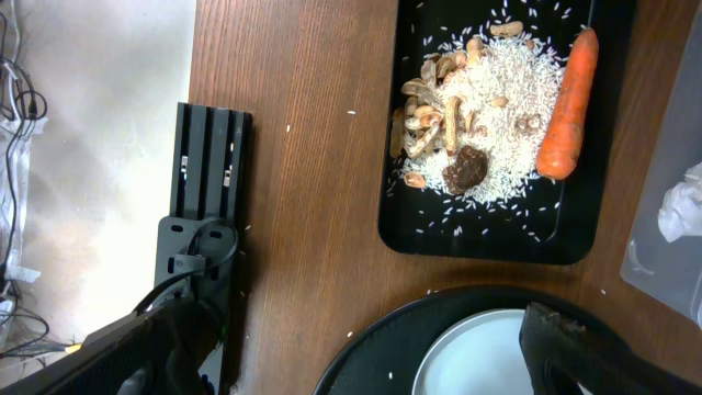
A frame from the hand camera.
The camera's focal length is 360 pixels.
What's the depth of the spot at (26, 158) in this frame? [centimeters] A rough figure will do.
Approx. 34 cm

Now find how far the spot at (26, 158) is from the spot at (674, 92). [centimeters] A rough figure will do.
Approx. 61 cm

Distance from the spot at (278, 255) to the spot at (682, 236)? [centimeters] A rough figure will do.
Approx. 37 cm

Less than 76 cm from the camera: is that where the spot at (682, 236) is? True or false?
True

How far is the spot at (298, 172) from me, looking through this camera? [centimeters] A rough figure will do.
Approx. 34 cm

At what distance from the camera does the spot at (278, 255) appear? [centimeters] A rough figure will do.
Approx. 35 cm

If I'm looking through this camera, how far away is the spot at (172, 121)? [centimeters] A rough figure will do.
Approx. 33 cm

